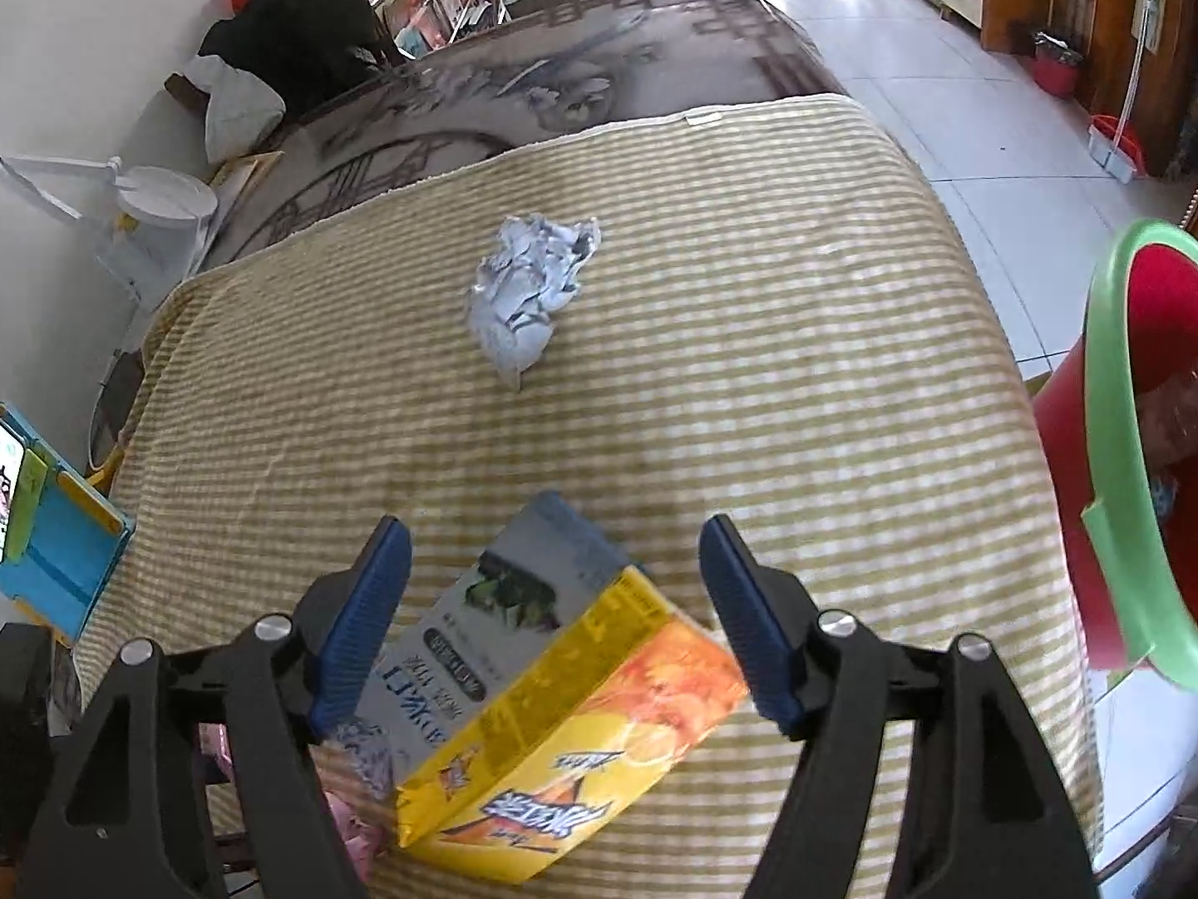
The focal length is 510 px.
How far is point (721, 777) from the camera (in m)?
0.15
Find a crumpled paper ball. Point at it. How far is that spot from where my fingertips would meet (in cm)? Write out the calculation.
Where the fingertips would meet: at (560, 533), depth ≈ 12.9 cm
Crumpled paper ball: at (531, 291), depth ≈ 23.7 cm
Forward = object depth - fingertip depth = 23.7 - 12.9 = 10.8 cm
Right of the fingertips ≈ -1.2 cm
Down from the fingertips ≈ -8.3 cm
Distance = sqrt(forward^2 + right^2 + down^2) = sqrt(10.8^2 + (-1.2)^2 + (-8.3)^2) = 13.7 cm
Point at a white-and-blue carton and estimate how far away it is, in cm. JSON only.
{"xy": [477, 619], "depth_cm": 17.8}
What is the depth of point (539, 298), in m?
0.24
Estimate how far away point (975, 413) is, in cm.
17.4
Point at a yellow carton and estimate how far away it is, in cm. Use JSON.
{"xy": [560, 728], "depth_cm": 12.7}
